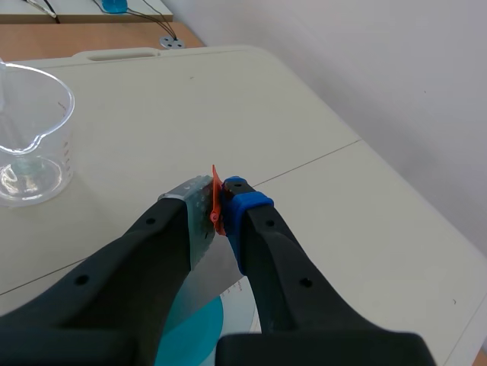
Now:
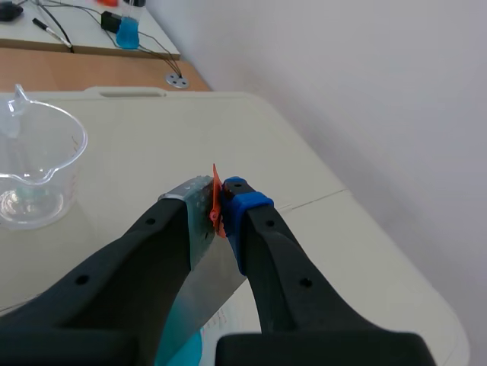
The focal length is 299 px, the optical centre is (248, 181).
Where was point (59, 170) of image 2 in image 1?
[46, 136]
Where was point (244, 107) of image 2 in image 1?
[245, 61]
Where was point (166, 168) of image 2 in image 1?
[167, 131]
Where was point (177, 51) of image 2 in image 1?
[170, 12]
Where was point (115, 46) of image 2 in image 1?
[102, 12]
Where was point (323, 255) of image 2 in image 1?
[342, 209]
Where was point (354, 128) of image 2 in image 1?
[366, 74]
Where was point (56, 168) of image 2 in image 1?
[43, 135]
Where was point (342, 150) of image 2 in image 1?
[353, 100]
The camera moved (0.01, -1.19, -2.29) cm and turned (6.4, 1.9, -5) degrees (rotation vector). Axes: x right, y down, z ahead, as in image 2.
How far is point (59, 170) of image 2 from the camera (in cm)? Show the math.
In image 1: (46, 136)
Lens distortion: small
With the camera's turn undone = (46, 136) rotated by (-6.4, -1.9, 5) degrees = (38, 151)
Disparity in x = 38 - 59 = -21 px
Pixels from centre = 38 - 248 = -210 px
Depth = (focal length · move right - pixels from centre · move ahead) / disparity = (299 · 0.01 - (-210) · (-2.29)) / (-21) = (2.99 - 480.9) / (-21) = -477.91 / (-21) = 22.8 cm
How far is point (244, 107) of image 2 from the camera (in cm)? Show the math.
In image 1: (245, 61)
Lens distortion: small
With the camera's turn undone = (245, 61) rotated by (-6.4, -1.9, 5) degrees = (244, 98)
Disparity in y = 98 - 107 = -9 px, too small to triangulate
Depth by eye ≈ 54.6 cm
